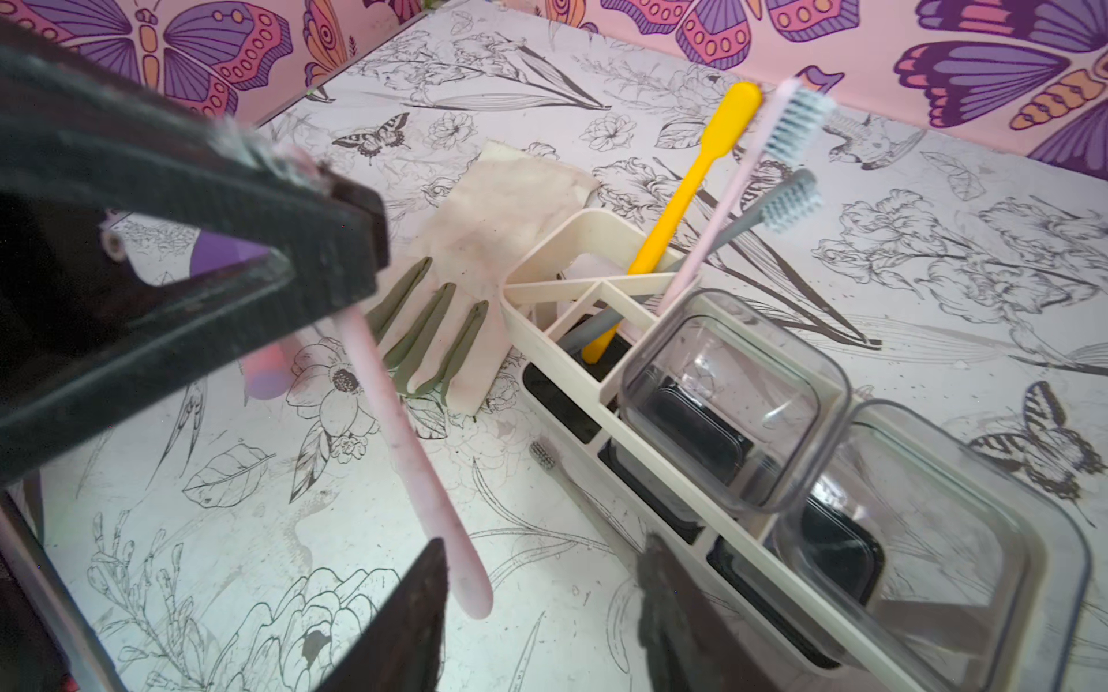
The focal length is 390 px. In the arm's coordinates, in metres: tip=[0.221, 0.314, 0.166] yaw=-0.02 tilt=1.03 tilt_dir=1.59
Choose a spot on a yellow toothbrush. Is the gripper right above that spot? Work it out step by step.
Yellow toothbrush: pixel (740, 104)
Where the gripper would land: (564, 587)
Offset right in the image ≈ 0.072 m
Offset up in the image ≈ 0.136 m
Image right, in the arm's axes = (cos(yaw), sin(yaw)) = (cos(-0.02), sin(-0.02)) = (1.000, -0.020)
Image up, in the arm's axes = (-sin(yaw), cos(yaw)) = (0.020, 1.000)
Move = offset right * image right + offset up * image up = 0.072 * (1.000, -0.020) + 0.136 * (0.020, 1.000) = (0.075, 0.135) m
Target = tip + move = (0.221, 0.314) + (0.075, 0.135) = (0.296, 0.449) m
Distance to move = sqrt(0.075^2 + 0.135^2) = 0.154 m
Lined up (within 0.02 m)? 0.154 >= 0.02, so no
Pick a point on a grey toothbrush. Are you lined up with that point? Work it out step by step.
Grey toothbrush: pixel (790, 200)
Where the gripper would land: (564, 587)
Offset right in the image ≈ 0.096 m
Offset up in the image ≈ 0.118 m
Image right, in the arm's axes = (cos(yaw), sin(yaw)) = (cos(-0.02), sin(-0.02)) = (1.000, -0.020)
Image up, in the arm's axes = (-sin(yaw), cos(yaw)) = (0.020, 1.000)
Move = offset right * image right + offset up * image up = 0.096 * (1.000, -0.020) + 0.118 * (0.020, 1.000) = (0.098, 0.116) m
Target = tip + move = (0.221, 0.314) + (0.098, 0.116) = (0.319, 0.430) m
Distance to move = sqrt(0.098^2 + 0.116^2) = 0.152 m
Lined up (within 0.02 m)? 0.152 >= 0.02, so no
